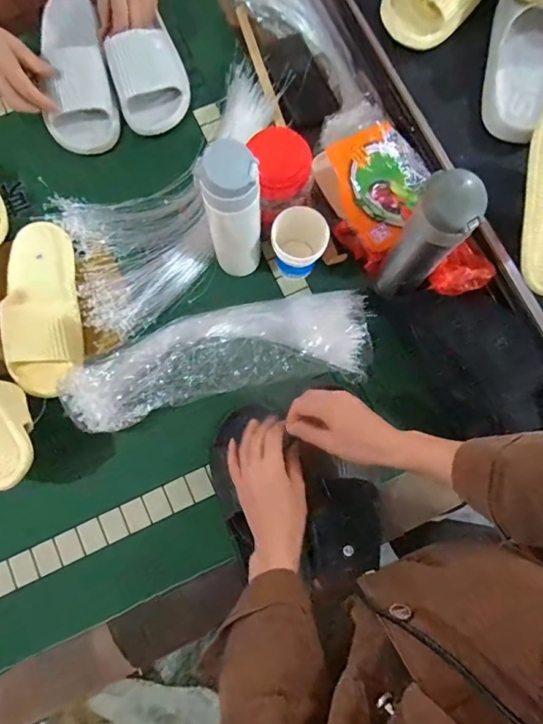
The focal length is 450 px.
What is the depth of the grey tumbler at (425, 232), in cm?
53.4
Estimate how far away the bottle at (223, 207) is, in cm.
55.4
